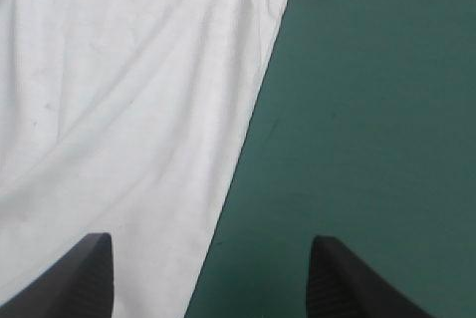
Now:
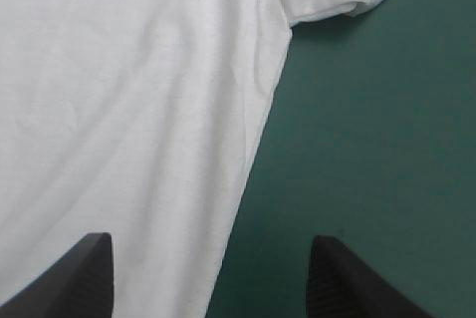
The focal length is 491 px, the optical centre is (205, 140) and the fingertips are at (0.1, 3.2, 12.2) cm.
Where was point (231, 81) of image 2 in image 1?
[249, 6]
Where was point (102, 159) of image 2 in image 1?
[154, 66]
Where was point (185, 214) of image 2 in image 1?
[216, 104]
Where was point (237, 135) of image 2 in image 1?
[255, 44]
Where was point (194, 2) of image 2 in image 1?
out of view
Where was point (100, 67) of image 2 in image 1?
[152, 3]
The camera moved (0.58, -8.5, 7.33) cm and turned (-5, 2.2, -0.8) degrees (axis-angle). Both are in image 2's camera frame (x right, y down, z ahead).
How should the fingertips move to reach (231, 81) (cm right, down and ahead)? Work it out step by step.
Same point in image 1: (249, 6)
Lens distortion: small
With the camera's turn undone = (249, 6) rotated by (5, -2.2, 0.8) degrees = (233, -40)
Disparity in y = -40 - 81 = -121 px
Pixels from centre = -40 - 140 = -180 px
Depth = (focal length × move down - pixels from centre × move ahead) / disparity = (491 × (-8.5) - (-180) × 7.33) / (-121) = (-4173.5 - (-1319.4)) / (-121) = -2854.1 / (-121) = 23.6 cm
Right of the camera = (x - centre x) × depth / focal length = (231 - 205) × 23.6 / 491 = 1.2 cm
Down from the camera = (y - centre y) × depth / focal length = (81 - 140) × 23.6 / 491 = -2.8 cm
From the fingertips = (right, down, depth) - fingertips = (1.2, -2.8, 23.6) - (0.1, 3.2, 12.2) = (1.1, -6.0, 11.4) cm
Between the fingers? no
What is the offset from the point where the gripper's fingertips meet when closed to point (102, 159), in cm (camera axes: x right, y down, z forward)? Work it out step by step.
Same point in image 1: (154, 66)
Lens distortion: small
With the camera's turn undone = (154, 66) rotated by (5, -2.2, 0.8) degrees = (135, 20)
Disparity in y = 20 - 159 = -139 px
Pixels from centre = 20 - 140 = -120 px
Depth = (focal length × move down - pixels from centre × move ahead) / disparity = (491 × (-8.5) - (-120) × 7.33) / (-139) = (-4173.5 - (-879.6)) / (-139) = -3293.9 / (-139) = 23.7 cm
Right of the camera = (x - centre x) × depth / focal length = (102 - 205) × 23.7 / 491 = -5.0 cm
Down from the camera = (y - centre y) × depth / focal length = (159 - 140) × 23.7 / 491 = 0.9 cm
From the fingertips = (right, down, depth) - fingertips = (-5.0, 0.9, 23.7) - (0.1, 3.2, 12.2) = (-5.1, -2.3, 11.5) cm
Between the fingers? no
